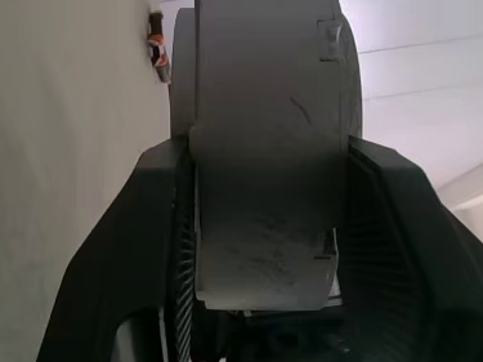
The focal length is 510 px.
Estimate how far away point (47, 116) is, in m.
0.226
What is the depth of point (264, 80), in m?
0.092
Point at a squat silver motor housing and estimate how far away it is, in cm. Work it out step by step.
Location: (264, 59)
Edge pixels: (171, 120), (359, 120)
Size in pixels = 359 − 171 = 188 px
Actual size ≈ 3.6 cm
Distance from the camera = focal length × actual size / size in pixels = 510 × 3.6 / 188 = 9.8 cm
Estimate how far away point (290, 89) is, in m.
0.091
